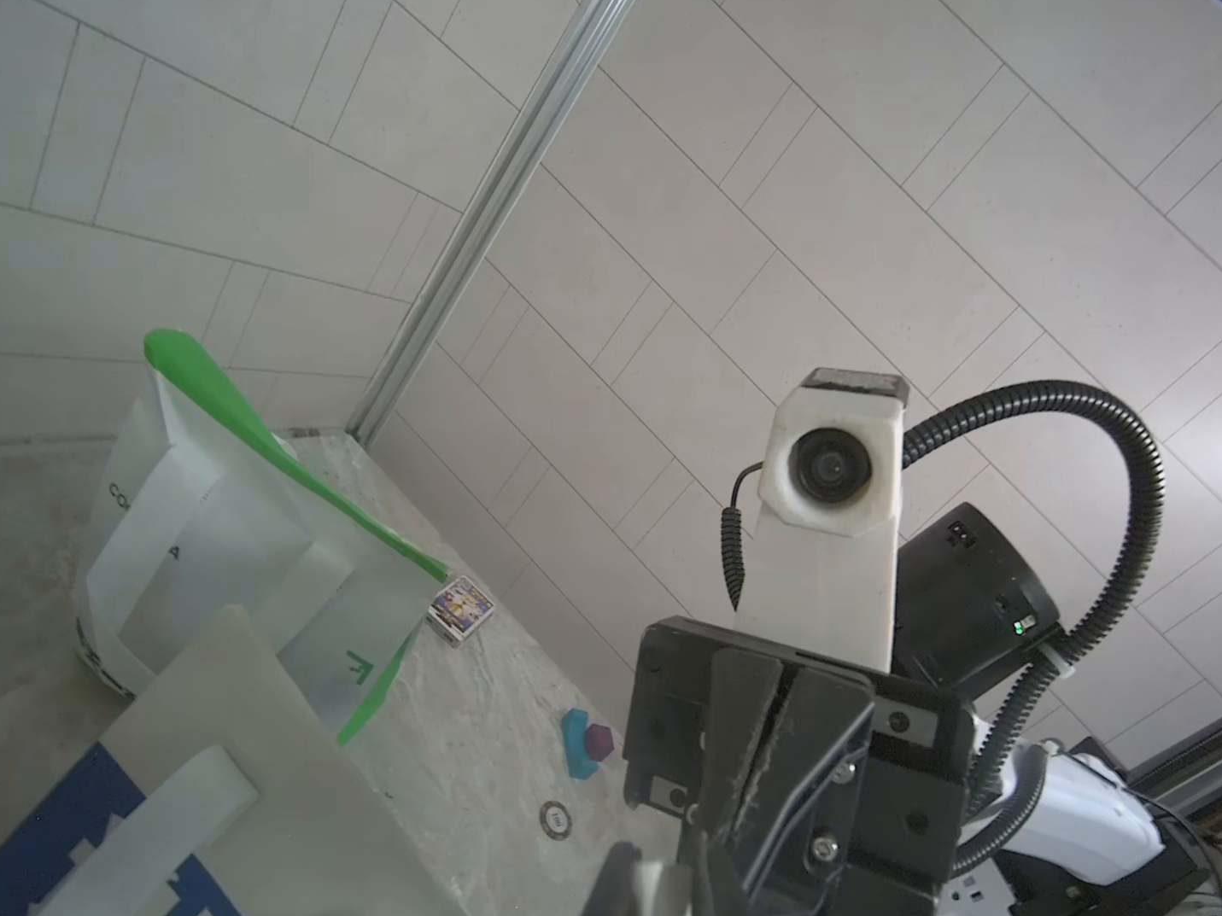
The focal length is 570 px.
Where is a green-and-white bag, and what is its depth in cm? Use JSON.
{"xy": [216, 526], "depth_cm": 33.0}
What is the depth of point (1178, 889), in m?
0.360
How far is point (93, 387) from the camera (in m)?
0.520
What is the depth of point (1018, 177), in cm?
57.4
